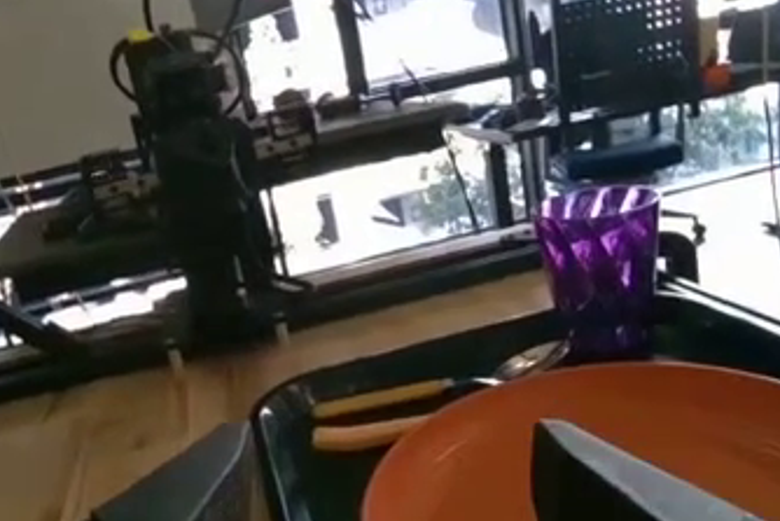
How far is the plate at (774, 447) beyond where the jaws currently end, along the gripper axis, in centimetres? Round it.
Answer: approximately 25 cm
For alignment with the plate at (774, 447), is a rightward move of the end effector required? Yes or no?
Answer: yes
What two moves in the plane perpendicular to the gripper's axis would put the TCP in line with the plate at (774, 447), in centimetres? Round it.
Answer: right by 22 cm, then down by 14 cm
